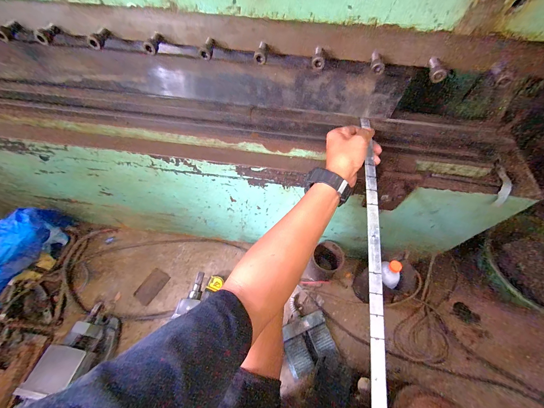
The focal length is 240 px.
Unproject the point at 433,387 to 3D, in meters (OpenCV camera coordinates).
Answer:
(0.488, 0.555, 0.715)

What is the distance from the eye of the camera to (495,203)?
19.53 inches

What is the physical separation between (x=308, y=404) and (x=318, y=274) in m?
0.37

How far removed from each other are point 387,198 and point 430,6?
13.36 inches

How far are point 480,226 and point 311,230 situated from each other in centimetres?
53.6

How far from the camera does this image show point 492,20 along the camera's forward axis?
274 mm

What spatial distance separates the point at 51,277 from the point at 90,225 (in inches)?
8.32

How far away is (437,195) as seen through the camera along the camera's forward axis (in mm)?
519

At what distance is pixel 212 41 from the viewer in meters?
0.35

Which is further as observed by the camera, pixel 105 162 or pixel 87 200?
pixel 87 200

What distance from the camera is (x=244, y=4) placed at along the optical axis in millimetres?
293

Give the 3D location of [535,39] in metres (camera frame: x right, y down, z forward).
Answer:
(0.316, -0.197, 0.283)

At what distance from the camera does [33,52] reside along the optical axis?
1.378 ft

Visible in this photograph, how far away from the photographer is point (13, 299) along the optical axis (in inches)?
30.67

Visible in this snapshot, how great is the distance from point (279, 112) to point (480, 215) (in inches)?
21.02

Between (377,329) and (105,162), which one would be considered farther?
(105,162)

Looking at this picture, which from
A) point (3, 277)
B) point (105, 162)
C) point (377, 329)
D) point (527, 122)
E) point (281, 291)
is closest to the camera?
point (377, 329)

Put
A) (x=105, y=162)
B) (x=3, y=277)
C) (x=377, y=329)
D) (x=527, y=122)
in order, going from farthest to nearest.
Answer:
(x=3, y=277), (x=105, y=162), (x=527, y=122), (x=377, y=329)

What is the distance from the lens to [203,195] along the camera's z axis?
649mm

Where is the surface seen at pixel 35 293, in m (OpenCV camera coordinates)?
(-0.808, 0.307, 0.808)

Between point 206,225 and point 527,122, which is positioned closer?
point 527,122

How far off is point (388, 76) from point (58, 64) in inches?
23.96

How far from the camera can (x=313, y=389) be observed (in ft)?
2.21
